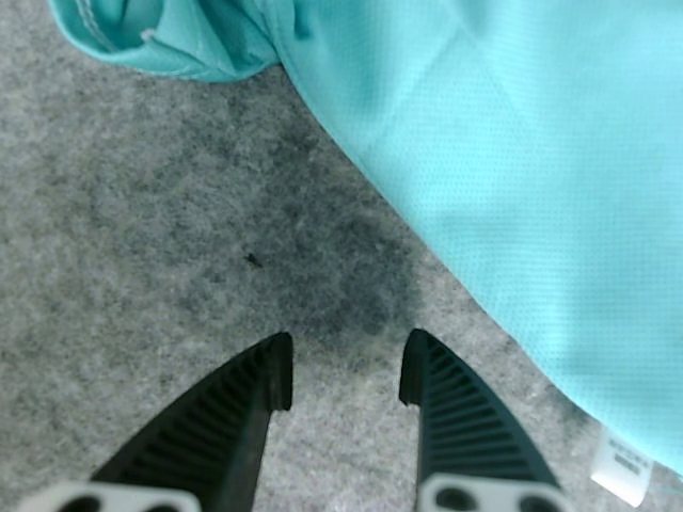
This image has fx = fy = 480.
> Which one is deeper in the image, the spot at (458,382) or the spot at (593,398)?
I think the spot at (593,398).
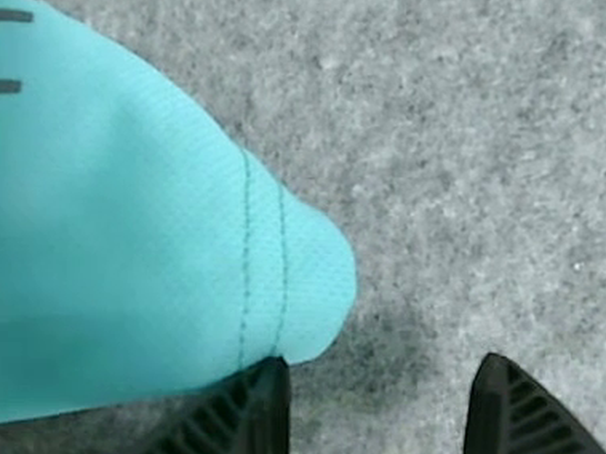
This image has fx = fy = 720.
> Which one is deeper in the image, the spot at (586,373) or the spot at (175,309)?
I think the spot at (586,373).
